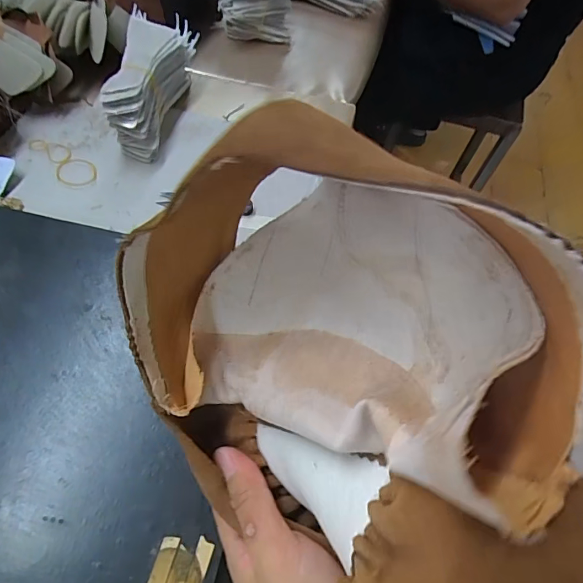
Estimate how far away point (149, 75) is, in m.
0.488
